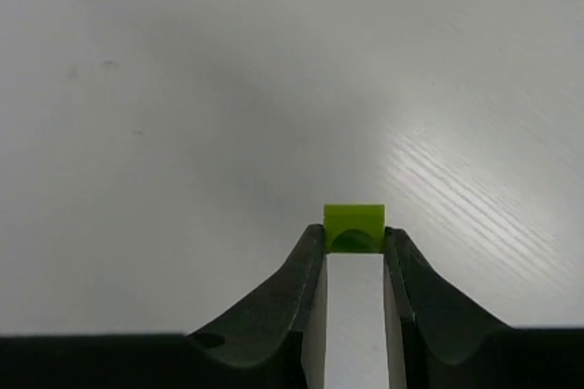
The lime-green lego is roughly 0.6in across.
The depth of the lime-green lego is 5.5in.
